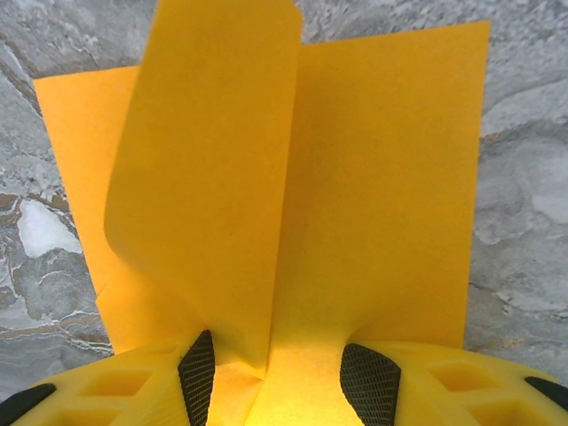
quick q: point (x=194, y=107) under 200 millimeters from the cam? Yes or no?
Yes.
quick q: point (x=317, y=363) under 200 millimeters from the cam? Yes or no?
Yes.
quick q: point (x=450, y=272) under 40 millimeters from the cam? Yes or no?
No.
